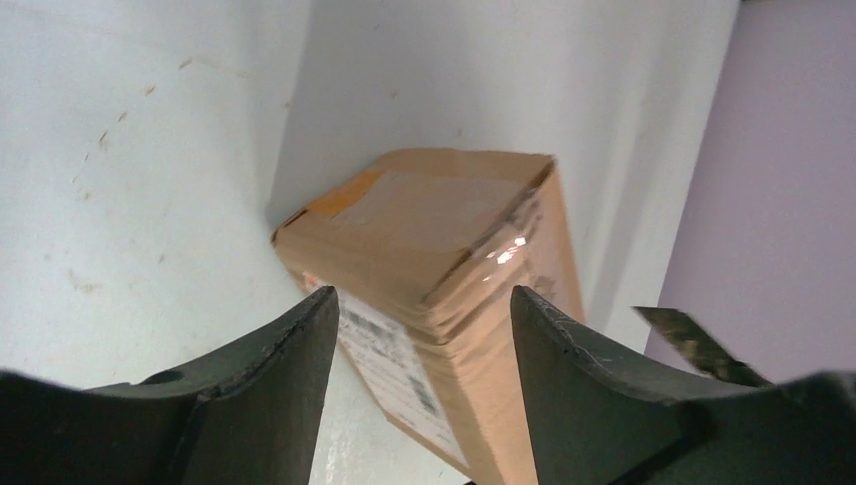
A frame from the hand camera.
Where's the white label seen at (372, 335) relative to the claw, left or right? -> left
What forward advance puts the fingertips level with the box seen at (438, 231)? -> 0.03 metres
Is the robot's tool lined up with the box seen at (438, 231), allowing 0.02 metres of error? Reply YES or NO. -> YES
